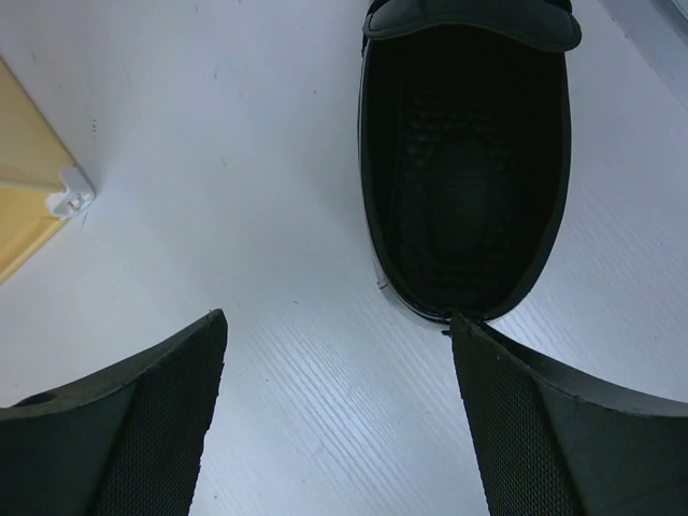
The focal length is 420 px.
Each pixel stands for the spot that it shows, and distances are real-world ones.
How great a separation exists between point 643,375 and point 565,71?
0.174m

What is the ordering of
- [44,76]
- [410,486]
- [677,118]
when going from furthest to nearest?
[44,76] → [410,486] → [677,118]

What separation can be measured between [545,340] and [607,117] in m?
0.129

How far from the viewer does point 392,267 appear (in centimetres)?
24.3

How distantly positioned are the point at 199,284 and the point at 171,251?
30 millimetres

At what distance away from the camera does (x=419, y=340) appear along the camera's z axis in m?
0.254

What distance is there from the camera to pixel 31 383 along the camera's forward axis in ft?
1.009

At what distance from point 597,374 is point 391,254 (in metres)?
0.136

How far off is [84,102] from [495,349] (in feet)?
1.019

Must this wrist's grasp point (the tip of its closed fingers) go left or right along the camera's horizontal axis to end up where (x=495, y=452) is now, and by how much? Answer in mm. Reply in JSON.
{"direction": "right", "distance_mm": 41}

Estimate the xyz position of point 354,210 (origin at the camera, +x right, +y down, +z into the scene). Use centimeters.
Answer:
(0.7, -3.0, 25.7)

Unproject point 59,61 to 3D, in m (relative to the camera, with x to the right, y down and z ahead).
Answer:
(-0.196, -0.137, 0.288)

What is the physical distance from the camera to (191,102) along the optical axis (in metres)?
0.272

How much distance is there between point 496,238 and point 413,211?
0.050 m

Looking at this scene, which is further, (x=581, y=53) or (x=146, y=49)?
(x=146, y=49)

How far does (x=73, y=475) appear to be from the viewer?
0.065 meters

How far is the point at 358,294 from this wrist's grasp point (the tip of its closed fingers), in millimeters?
111

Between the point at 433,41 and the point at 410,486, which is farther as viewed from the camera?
the point at 410,486

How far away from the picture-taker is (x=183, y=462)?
0.107 meters

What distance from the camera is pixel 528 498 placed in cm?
8.7

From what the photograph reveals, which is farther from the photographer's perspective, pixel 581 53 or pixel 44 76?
pixel 44 76

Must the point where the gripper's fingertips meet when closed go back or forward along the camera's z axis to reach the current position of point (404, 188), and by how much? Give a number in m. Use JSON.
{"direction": "forward", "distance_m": 0.097}

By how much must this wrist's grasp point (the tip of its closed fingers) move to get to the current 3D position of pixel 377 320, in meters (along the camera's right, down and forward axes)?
(0.024, 0.017, 0.109)

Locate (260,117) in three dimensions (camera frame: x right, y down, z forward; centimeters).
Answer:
(-5.1, -8.9, 26.4)

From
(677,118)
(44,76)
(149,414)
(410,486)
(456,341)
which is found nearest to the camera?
(149,414)

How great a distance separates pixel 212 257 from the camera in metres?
0.275

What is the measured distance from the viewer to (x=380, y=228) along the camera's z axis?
24.0 cm
